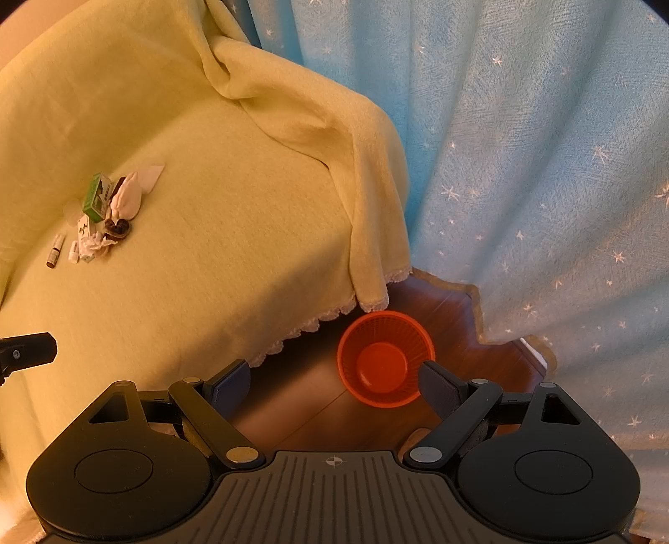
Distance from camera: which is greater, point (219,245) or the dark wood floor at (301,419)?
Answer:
the dark wood floor at (301,419)
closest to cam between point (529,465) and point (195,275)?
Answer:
point (529,465)
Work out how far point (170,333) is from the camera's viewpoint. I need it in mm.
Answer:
467mm
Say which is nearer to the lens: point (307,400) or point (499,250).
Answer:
point (499,250)
